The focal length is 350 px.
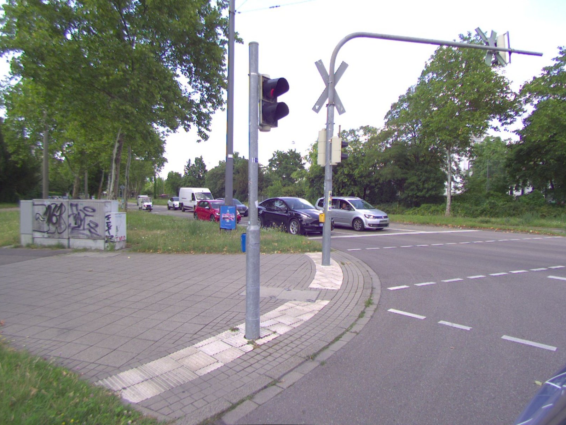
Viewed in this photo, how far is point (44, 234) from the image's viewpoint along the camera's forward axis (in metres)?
10.4

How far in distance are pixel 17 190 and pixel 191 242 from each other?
5548 cm

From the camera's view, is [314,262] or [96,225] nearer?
[314,262]

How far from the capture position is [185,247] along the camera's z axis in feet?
33.1

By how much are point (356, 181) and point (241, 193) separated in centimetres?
3651

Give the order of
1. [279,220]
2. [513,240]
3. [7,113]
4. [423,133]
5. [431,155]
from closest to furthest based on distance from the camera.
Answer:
[513,240] → [279,220] → [7,113] → [423,133] → [431,155]

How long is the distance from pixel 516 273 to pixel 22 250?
12.4 metres

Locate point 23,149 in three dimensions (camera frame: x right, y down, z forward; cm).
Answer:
(-2943, -680, 3903)

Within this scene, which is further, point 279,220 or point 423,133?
point 423,133

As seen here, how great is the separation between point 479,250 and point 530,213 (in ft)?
66.2

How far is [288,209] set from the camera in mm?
15351

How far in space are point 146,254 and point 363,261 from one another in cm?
574

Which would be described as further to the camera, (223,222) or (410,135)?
(410,135)

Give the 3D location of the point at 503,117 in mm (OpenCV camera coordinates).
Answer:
(17213, -7094, 27709)

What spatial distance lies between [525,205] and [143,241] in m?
32.1

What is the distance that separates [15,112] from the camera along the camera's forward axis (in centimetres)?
1709

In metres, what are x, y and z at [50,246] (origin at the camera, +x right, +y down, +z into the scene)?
(-6.99, 0.98, 10.40)

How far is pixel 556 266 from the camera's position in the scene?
27.1 ft

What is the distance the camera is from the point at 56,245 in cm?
1036

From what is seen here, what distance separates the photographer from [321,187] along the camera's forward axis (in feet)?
137

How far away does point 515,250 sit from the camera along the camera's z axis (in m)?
10.8

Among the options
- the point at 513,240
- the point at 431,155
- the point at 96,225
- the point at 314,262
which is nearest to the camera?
the point at 314,262

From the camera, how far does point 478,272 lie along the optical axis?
744cm
